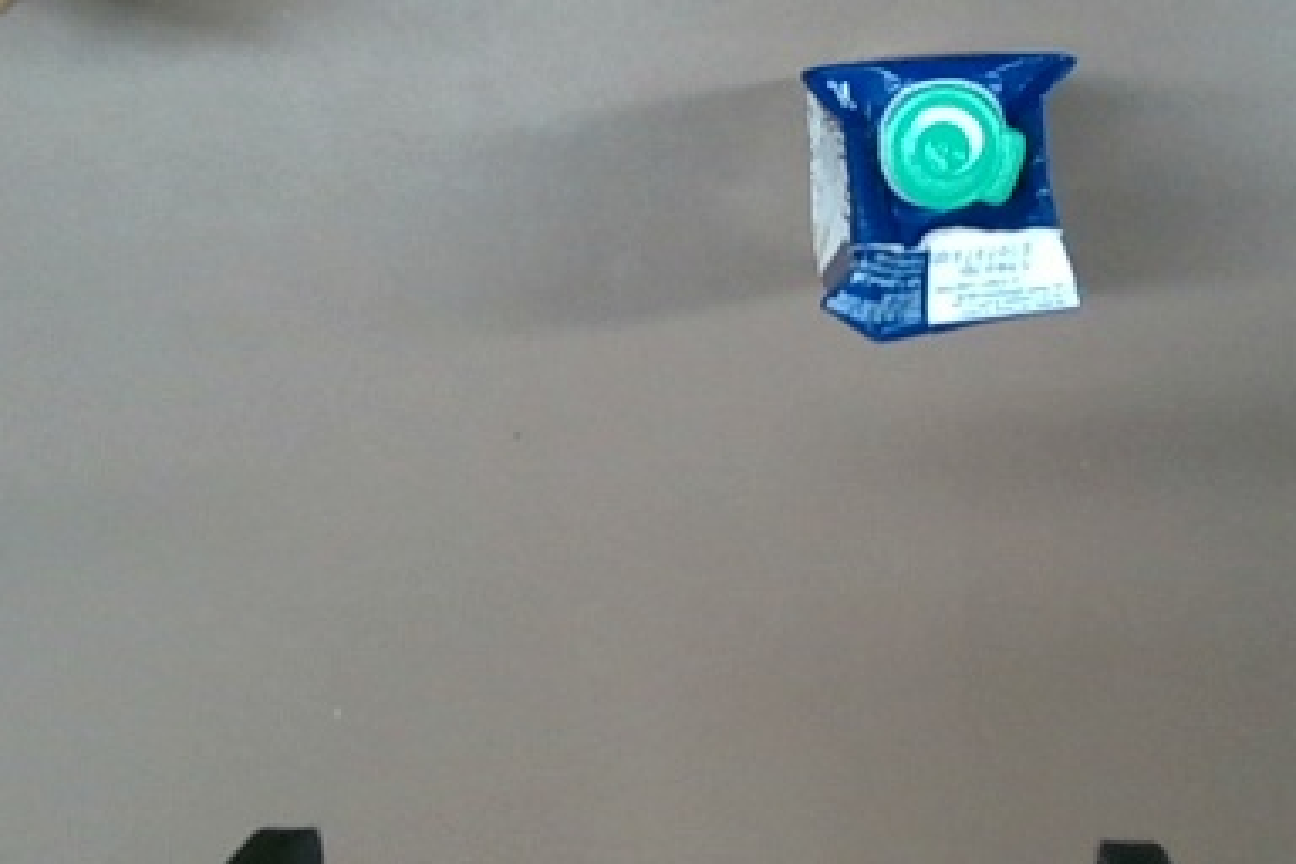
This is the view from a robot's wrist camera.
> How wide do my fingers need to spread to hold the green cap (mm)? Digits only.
35
